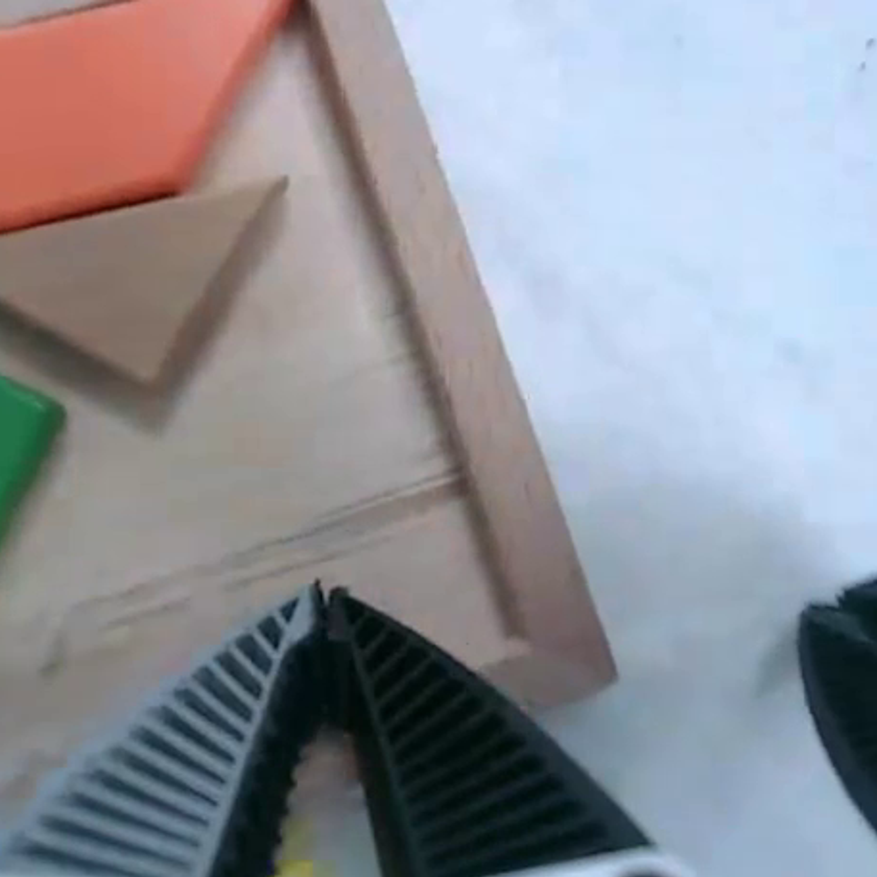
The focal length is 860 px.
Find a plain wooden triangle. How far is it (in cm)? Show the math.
Pixel: (112, 283)
Edges: (98, 213), (134, 378)
Size in the image = √((134 - 98)² + (378 - 213)²) = 169 px
Physical size ≈ 2.4 cm
Distance from the camera = focal length × physical size / size in the image = 860 × 2.4 / 169 = 12.2 cm
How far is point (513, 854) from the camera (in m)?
0.08
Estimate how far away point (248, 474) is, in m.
0.13
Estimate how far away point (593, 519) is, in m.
0.14
